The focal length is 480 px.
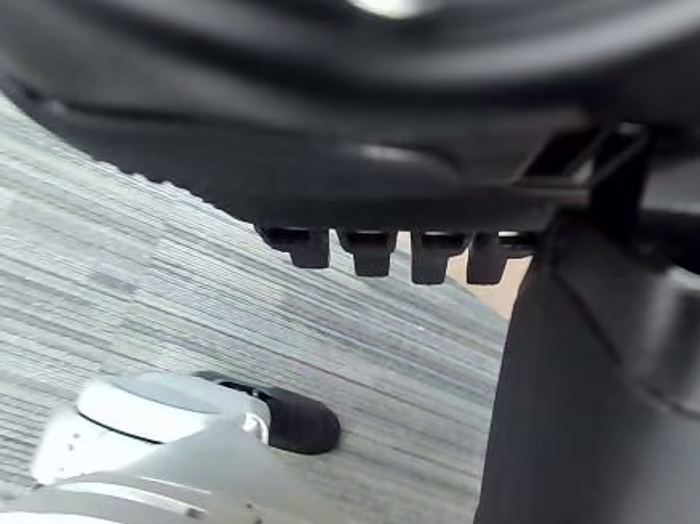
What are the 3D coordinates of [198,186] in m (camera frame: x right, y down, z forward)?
(-0.021, -0.010, 0.072)

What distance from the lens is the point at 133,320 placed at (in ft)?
1.86

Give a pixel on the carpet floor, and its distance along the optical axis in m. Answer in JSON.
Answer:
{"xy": [66, 240], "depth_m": 0.572}

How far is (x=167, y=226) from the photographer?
1.961 feet

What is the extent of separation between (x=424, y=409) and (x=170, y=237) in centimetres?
37.9

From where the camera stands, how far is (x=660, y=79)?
41 millimetres

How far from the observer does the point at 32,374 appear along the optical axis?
1.754 feet

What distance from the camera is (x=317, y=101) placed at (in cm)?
4.7

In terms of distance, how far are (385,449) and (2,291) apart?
460 mm

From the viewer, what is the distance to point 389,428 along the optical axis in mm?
592

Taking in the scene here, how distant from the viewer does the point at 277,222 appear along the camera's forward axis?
0.284 feet

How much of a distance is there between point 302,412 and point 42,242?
1.114ft

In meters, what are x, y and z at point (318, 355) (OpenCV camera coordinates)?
(-0.039, 0.118, 0.597)

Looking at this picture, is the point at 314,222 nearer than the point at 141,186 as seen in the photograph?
Yes

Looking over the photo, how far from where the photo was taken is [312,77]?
1.75 inches

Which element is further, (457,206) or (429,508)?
(429,508)

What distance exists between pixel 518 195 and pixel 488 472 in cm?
4.4

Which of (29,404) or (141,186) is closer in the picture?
(29,404)
